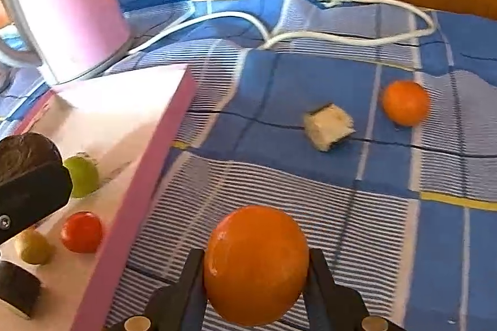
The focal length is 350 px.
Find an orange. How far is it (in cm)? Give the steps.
Location: (257, 254)
Opposite edges: (204, 266), (307, 266)
Apparent size = 307 − 204 = 103 px
Real size ≈ 3.2 cm
Distance from the camera = focal length × real size / apparent size = 350 × 3.2 / 103 = 10.9 cm
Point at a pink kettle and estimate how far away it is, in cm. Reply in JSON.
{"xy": [62, 6], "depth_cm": 34.6}
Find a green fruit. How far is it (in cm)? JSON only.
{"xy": [84, 175], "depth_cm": 24.5}
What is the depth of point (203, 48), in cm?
36.4
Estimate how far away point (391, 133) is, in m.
0.263
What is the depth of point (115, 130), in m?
0.314
